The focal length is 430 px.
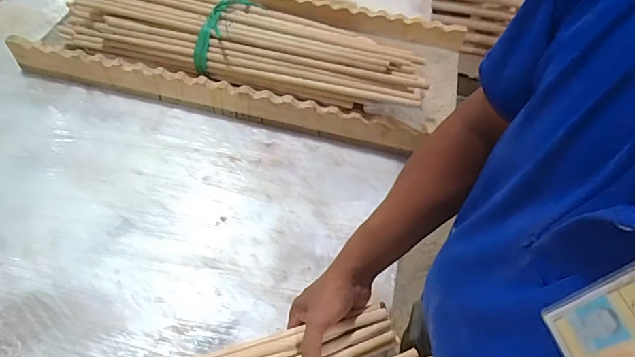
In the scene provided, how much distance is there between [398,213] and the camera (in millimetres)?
499

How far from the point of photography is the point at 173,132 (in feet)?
2.581

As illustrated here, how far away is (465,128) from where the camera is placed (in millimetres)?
450

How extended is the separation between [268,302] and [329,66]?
1.328ft

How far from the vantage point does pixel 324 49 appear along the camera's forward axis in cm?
74.8

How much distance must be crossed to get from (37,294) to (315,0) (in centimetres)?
77.4

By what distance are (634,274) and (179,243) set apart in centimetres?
58.0

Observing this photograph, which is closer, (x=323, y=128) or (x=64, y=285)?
(x=64, y=285)

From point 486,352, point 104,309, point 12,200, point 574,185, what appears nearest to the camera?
point 574,185

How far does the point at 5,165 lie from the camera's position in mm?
706

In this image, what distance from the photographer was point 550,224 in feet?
0.807

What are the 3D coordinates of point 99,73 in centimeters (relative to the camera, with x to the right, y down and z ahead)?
(-41.9, -20.1, 80.7)

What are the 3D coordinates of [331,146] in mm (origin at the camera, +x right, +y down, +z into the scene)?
(26, -60, 796)

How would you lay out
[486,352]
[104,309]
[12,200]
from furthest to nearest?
[12,200], [104,309], [486,352]

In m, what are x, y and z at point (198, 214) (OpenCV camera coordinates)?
(-0.191, 0.058, 0.682)

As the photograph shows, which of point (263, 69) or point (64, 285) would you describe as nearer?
point (64, 285)

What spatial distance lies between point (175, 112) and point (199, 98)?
58mm

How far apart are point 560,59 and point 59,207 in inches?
27.56

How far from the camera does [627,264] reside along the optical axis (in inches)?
7.42

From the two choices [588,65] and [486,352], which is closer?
[588,65]

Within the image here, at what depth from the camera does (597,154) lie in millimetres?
220

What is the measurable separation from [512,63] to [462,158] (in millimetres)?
124

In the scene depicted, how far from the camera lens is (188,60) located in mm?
789
